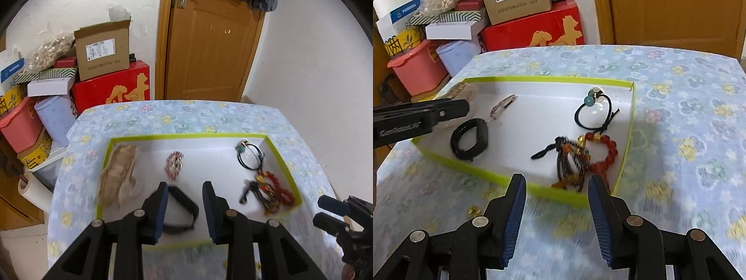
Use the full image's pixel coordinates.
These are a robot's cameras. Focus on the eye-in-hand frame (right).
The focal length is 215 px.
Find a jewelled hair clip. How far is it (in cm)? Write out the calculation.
Pixel: (503, 105)
Endpoints: (490, 116), (514, 94)
Span in the image = sqrt((514 - 490)^2 + (116 - 94)^2) = 33 px
Real span ≈ 4.9 cm
Distance from the camera = focal length * real span / span in the image = 215 * 4.9 / 33 = 31.9 cm
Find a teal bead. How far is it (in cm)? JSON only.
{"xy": [589, 100], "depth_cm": 26.5}
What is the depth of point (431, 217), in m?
0.203
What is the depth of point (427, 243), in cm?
6.1
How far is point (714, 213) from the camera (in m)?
0.142
